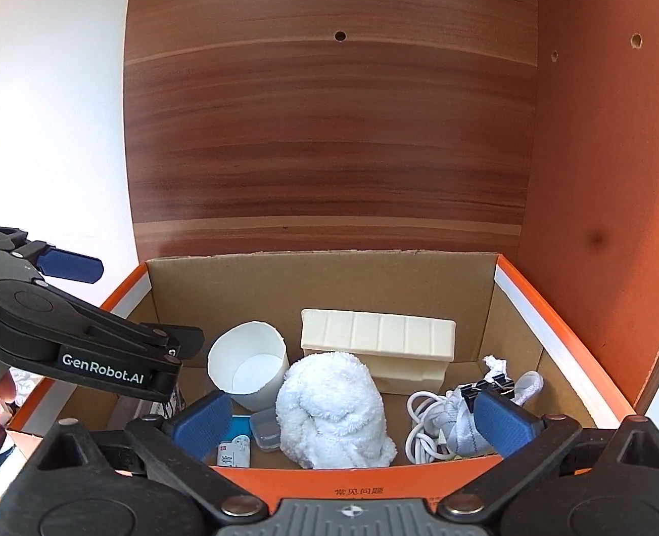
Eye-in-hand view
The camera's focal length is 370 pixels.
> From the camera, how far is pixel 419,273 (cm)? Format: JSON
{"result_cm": 29.6}
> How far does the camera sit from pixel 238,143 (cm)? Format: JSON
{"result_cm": 27.4}
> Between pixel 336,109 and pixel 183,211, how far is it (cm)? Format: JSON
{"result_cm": 14.3}
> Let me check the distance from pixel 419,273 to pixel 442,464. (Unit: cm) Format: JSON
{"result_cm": 19.3}
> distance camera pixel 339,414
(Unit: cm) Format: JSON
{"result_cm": 21.9}
